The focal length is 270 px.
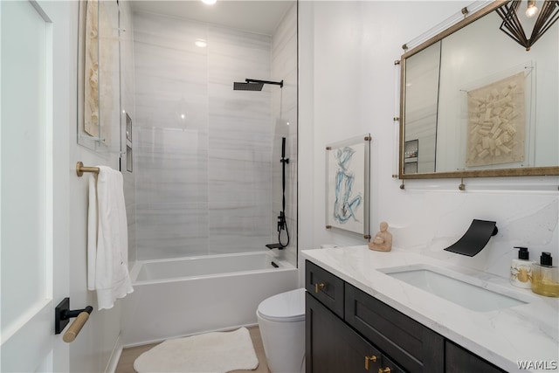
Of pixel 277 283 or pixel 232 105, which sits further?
pixel 232 105

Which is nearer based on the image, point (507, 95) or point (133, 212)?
point (507, 95)

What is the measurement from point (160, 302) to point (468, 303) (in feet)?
6.91

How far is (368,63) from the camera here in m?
1.97

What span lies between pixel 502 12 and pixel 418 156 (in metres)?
0.70

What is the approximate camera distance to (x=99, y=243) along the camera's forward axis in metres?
1.17

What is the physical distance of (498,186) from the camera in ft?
3.73

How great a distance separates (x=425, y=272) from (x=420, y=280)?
51mm

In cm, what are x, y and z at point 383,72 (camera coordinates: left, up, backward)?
(-70, 77, -183)

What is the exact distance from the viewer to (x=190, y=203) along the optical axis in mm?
3025

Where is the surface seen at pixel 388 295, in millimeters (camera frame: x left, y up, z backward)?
(-366, -367, -914)

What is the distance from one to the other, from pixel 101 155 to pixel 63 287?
99cm

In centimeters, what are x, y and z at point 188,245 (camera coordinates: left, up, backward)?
(101, -65, -301)

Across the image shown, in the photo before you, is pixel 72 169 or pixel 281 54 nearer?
pixel 72 169

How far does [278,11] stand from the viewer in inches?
109

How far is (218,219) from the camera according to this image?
313 centimetres

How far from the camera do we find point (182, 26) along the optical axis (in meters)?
2.94

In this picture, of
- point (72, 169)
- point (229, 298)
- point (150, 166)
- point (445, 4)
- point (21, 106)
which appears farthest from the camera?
point (150, 166)

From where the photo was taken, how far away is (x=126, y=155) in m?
2.33

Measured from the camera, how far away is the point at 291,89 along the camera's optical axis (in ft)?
8.57

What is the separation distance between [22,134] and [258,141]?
9.05 ft

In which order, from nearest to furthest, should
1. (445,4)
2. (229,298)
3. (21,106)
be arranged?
(21,106), (445,4), (229,298)

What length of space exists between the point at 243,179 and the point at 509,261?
8.41 feet
